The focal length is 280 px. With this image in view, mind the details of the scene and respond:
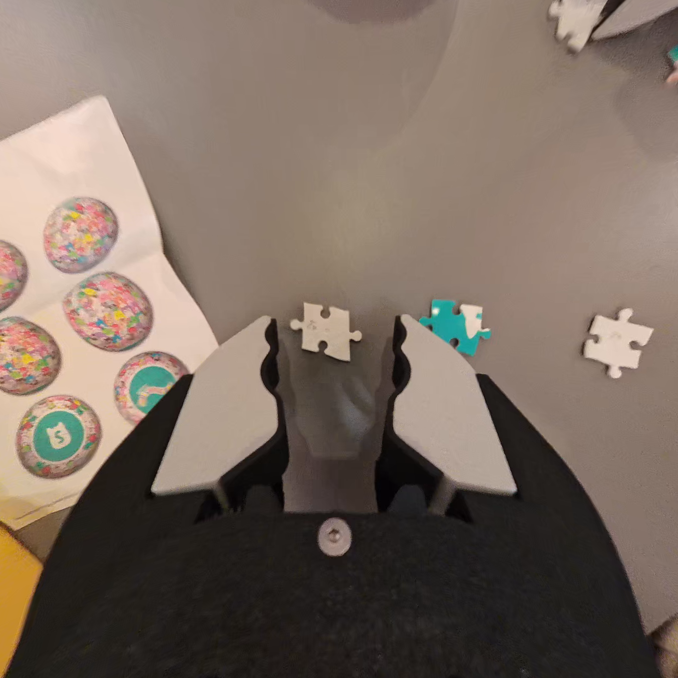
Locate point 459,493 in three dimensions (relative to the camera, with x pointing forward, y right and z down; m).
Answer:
(0.060, 0.026, 0.033)

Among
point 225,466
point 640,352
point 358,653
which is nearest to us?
point 358,653

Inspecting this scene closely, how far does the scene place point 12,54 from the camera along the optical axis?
0.166m

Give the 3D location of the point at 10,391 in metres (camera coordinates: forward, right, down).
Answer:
(0.163, -0.188, 0.030)

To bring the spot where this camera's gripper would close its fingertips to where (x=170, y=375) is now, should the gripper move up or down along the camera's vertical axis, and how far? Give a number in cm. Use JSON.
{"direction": "down", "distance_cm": 3.0}

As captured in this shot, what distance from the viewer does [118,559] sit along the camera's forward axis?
0.163 ft

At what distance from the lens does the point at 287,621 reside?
0.132 feet

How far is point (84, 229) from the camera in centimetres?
16.4

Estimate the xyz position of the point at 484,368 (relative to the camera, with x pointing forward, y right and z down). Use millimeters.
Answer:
(161, 83, 17)

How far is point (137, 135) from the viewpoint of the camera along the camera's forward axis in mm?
165

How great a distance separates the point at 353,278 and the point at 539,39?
17.3cm

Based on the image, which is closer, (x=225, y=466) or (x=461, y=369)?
(x=225, y=466)

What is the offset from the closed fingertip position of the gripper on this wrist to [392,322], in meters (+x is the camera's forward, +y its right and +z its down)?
(0.019, 0.032, 0.001)

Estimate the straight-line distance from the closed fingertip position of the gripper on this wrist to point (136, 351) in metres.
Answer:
0.118

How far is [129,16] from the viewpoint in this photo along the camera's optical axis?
0.544 feet

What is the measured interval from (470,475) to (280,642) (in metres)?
0.045

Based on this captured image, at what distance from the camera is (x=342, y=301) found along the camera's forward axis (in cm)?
16.3

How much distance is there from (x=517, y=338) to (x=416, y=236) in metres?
0.081

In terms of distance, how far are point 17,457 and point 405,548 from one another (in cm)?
22.6

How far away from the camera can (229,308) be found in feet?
0.537

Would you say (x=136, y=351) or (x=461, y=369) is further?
(x=136, y=351)

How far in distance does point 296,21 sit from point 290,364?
0.199 meters

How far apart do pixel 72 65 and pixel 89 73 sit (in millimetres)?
11

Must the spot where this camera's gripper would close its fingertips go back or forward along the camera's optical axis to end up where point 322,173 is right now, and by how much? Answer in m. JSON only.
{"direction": "forward", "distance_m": 0.021}

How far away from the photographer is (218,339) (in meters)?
0.164

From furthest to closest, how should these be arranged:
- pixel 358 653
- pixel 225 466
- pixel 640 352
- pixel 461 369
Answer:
pixel 640 352 → pixel 461 369 → pixel 225 466 → pixel 358 653

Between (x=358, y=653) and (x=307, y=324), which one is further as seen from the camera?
(x=307, y=324)
